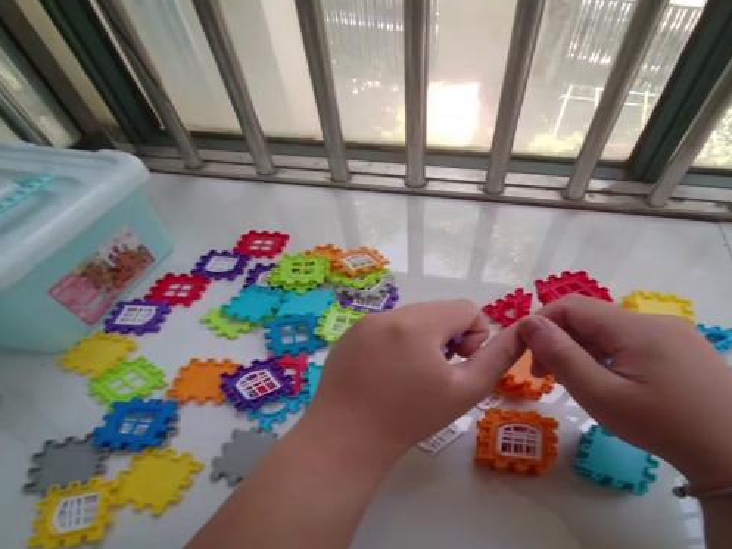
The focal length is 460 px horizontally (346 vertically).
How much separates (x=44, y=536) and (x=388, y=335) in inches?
11.70

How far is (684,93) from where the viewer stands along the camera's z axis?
50.4cm

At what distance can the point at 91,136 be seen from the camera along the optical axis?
0.694m

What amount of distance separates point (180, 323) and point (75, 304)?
8.3 centimetres

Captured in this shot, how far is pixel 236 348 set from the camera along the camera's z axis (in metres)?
0.413

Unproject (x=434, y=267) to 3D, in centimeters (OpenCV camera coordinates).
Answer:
(11.4, -1.3, 74.7)

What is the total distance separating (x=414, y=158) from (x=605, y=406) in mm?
461

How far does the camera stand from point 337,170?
62.1cm

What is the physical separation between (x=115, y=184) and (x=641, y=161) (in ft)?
1.882

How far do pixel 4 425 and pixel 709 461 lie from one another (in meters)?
0.480

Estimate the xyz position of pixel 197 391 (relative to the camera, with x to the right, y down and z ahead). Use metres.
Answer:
(-0.137, 0.128, 0.378)

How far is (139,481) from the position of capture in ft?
1.049

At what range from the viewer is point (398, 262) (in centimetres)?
75.5

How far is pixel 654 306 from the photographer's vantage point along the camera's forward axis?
368mm

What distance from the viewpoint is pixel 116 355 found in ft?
1.387

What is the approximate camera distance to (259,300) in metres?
0.456

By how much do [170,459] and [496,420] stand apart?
0.244m

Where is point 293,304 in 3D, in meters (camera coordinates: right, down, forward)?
(-0.067, 0.041, 0.447)
